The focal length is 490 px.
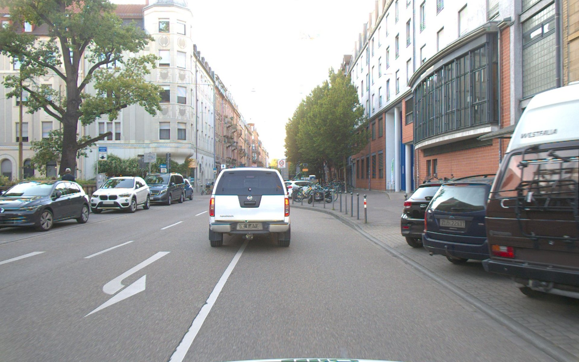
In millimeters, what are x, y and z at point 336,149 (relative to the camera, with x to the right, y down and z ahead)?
(4105, -2675, 47348)

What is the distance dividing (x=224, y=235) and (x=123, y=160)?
141 ft

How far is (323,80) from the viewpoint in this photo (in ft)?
182

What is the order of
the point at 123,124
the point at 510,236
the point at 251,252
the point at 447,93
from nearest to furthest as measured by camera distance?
the point at 510,236 < the point at 251,252 < the point at 447,93 < the point at 123,124

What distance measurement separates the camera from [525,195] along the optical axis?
5.43m

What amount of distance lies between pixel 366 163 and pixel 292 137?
16.9 metres

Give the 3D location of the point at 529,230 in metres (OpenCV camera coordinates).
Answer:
(2.63, 0.56, 5.46)

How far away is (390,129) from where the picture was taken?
1762 inches

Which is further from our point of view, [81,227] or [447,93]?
[447,93]

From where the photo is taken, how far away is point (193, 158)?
2251 inches

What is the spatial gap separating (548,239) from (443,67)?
21207 millimetres

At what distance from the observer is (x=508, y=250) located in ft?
18.8

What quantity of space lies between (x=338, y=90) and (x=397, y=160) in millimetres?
9385

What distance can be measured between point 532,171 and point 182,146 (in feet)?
158

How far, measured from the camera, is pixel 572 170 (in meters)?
6.02

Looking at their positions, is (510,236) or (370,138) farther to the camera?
(370,138)

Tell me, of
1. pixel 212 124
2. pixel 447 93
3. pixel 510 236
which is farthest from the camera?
pixel 212 124

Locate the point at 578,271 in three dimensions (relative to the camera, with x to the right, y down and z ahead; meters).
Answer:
(2.92, 0.91, 5.01)

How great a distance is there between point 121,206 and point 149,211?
2038mm

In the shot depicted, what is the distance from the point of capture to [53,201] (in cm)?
1469

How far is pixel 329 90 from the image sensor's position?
53728 mm

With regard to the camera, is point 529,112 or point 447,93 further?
point 447,93

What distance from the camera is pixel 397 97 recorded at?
130 ft
